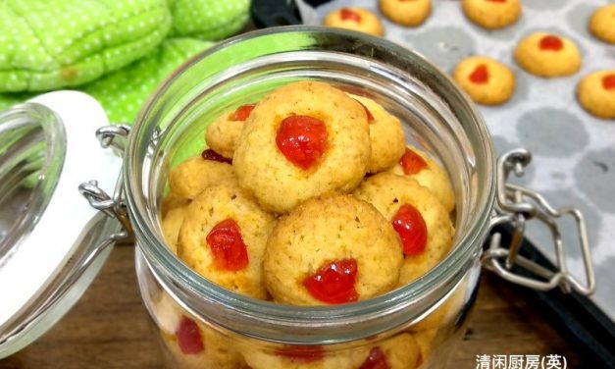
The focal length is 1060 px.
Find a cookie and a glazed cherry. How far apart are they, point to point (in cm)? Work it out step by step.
Cookie: at (332, 253), depth: about 29.4 cm
Glazed cherry: at (333, 282), depth: about 29.2 cm
Offset in the image plane: about 0.8 cm
Depth offset = 29.4 - 29.2 = 0.2 cm
Straight-line distance = sqrt(offset in the image plane^2 + depth offset^2) = sqrt(0.8^2 + 0.2^2) = 0.8 cm
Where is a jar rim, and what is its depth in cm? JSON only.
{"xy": [305, 314], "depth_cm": 27.6}
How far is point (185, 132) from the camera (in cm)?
35.7
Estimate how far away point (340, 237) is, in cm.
29.4
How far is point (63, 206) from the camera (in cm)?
34.4
